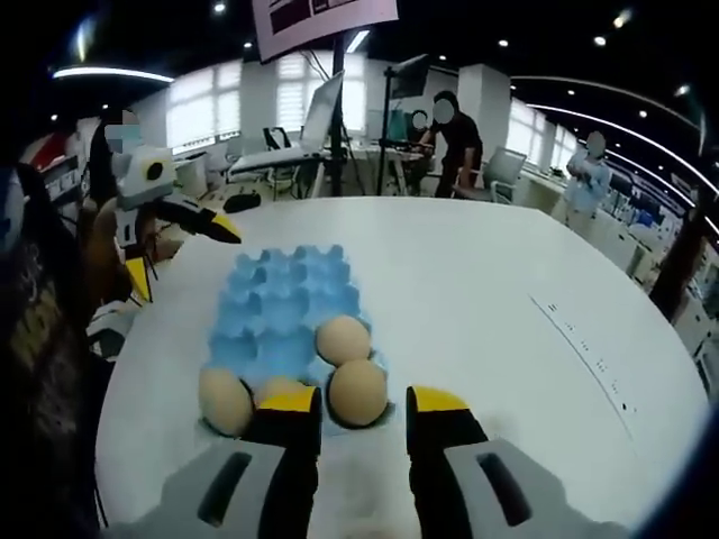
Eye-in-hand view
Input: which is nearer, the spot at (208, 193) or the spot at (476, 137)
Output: the spot at (476, 137)
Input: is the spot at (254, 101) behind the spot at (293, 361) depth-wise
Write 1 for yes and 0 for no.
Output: 1
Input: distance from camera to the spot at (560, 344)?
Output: 22 centimeters
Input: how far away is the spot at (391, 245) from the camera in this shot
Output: 39 centimeters
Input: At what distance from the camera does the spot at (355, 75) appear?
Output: 297 centimeters
